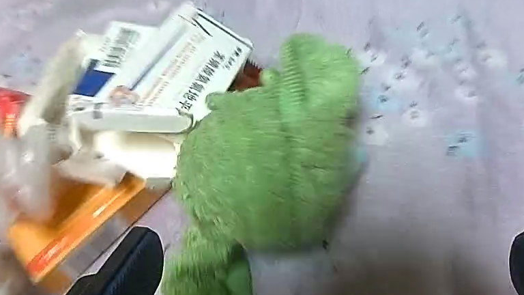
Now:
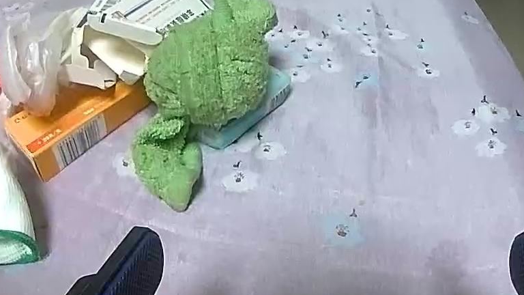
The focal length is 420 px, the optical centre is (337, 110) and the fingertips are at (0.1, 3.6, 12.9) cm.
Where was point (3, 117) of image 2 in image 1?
[0, 223]
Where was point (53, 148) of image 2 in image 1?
[61, 264]
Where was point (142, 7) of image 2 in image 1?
[154, 67]
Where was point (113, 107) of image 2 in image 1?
[131, 201]
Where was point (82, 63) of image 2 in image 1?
[83, 158]
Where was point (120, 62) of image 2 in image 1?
[135, 154]
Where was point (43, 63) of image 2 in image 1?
[24, 174]
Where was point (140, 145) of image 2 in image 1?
[173, 280]
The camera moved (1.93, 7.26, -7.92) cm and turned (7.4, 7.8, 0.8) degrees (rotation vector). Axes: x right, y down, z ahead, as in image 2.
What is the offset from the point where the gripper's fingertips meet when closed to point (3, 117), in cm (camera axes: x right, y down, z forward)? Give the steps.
Same point in image 1: (0, 223)
Lens distortion: too large to triangulate
Estimated depth ≈ 21.8 cm
Right of the camera ≈ -22.6 cm
Down from the camera ≈ 0.5 cm
Offset = (right, down, depth) − fingertips = (-22.6, 0.5, 21.8) − (0.1, 3.6, 12.9) = (-22.7, -3.1, 8.9) cm
If I closed now, would that point be between the fingertips? no
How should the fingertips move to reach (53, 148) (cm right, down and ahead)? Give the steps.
Same point in image 1: (61, 264)
Lens distortion: too large to triangulate
Estimated depth ≈ 20.9 cm
Right of the camera ≈ -17.0 cm
Down from the camera ≈ 2.3 cm
Offset = (right, down, depth) − fingertips = (-17.0, 2.3, 20.9) − (0.1, 3.6, 12.9) = (-17.1, -1.3, 8.0) cm
If I closed now, would that point be between the fingertips? no
